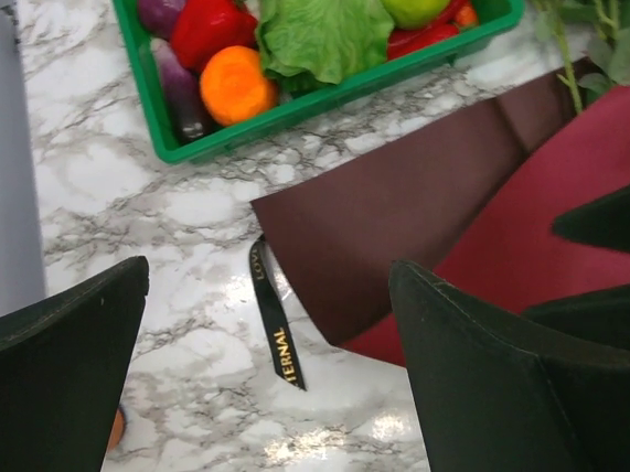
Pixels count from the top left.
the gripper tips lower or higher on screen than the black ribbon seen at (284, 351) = higher
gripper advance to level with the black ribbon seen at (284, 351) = 8.8 centimetres
